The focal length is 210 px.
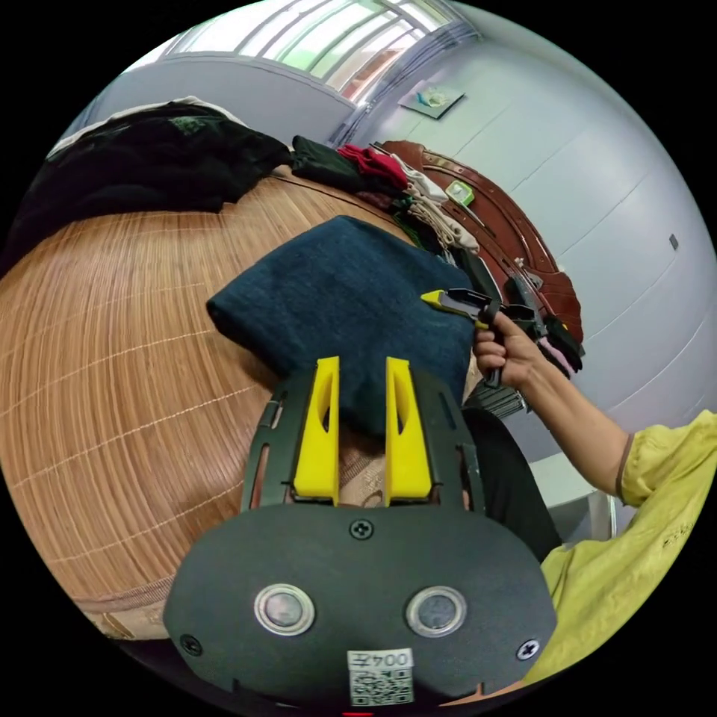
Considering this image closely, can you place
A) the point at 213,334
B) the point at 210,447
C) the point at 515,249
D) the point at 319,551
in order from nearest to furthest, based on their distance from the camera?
the point at 319,551 → the point at 210,447 → the point at 213,334 → the point at 515,249

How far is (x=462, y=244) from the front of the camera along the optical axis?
3.520ft

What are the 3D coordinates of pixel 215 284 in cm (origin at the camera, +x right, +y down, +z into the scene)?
(-21.1, -11.9, 25.1)

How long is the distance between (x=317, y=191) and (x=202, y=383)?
94.4 cm

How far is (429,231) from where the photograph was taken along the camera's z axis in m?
1.109

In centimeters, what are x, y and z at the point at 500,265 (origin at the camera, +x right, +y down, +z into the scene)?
(107.8, -77.7, 131.7)

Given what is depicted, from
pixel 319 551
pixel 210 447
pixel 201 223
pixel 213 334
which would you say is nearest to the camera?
pixel 319 551

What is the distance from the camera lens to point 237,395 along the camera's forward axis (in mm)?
202

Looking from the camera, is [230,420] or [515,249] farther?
[515,249]

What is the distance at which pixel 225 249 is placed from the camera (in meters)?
0.293

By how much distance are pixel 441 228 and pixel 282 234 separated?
1043 mm

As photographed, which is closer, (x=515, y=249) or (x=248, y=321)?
(x=248, y=321)

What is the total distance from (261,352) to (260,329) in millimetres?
23

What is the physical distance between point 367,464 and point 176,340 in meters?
0.272

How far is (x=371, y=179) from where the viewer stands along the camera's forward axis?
932 mm

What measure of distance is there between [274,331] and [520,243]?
2016 mm

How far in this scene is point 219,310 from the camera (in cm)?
17.4

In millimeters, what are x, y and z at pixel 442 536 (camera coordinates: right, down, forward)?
(22, 46, 44)

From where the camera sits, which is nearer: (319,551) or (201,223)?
(319,551)

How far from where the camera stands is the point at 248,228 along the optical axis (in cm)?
35.7

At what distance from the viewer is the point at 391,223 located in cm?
112.4

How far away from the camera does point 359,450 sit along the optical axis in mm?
250

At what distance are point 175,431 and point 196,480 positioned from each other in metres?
0.050
